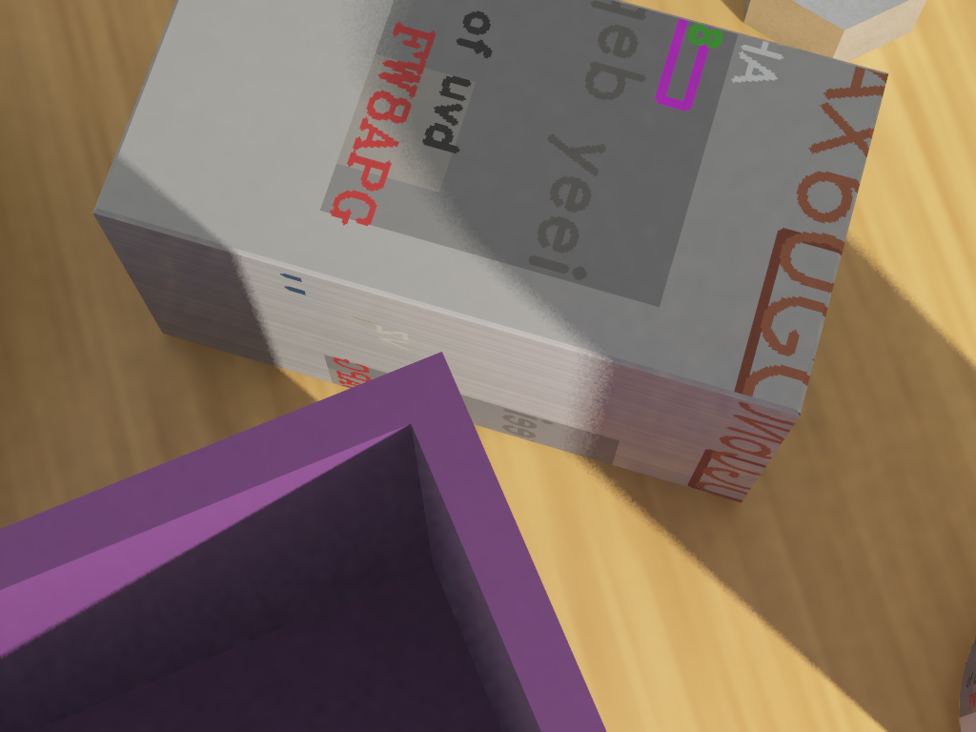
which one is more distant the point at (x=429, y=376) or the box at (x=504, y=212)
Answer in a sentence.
Of the point at (x=429, y=376) and the box at (x=504, y=212), the more remote from the camera is the box at (x=504, y=212).

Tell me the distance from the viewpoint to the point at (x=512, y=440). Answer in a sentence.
In camera coordinates, the point at (x=512, y=440) has a depth of 37.6 cm.

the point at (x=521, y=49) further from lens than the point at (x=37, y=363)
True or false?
false

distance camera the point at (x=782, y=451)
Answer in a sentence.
The z-distance from the camera to the point at (x=782, y=451) is 37.6 cm.

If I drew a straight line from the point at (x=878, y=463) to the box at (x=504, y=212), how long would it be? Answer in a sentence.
Measured point to point, the point at (x=878, y=463) and the box at (x=504, y=212) are 11.3 cm apart.

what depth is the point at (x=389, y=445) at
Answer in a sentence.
The depth of the point at (x=389, y=445) is 26.0 cm.

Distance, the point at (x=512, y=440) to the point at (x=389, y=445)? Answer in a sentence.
From the point at (x=512, y=440) to the point at (x=389, y=445) it is 11.8 cm.

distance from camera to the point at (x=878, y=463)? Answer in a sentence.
The point at (x=878, y=463) is at a depth of 37.5 cm.

